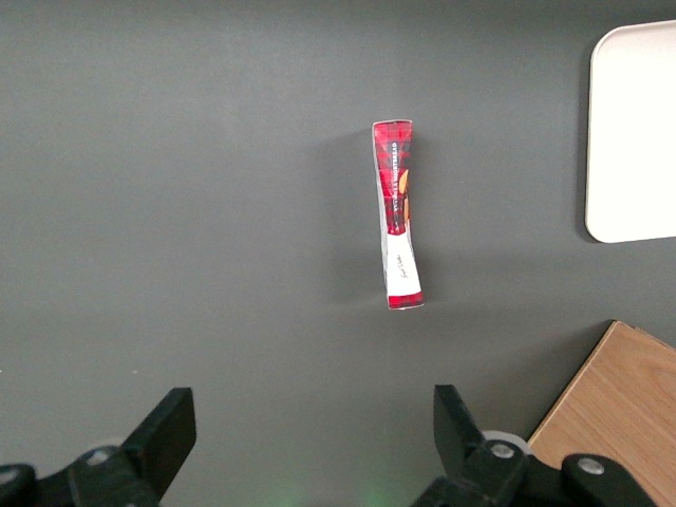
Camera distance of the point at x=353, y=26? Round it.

50 centimeters, roughly.

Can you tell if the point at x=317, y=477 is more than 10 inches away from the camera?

Yes

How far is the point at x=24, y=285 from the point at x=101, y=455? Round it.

62 centimeters

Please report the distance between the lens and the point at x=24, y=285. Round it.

Around 58 centimeters.

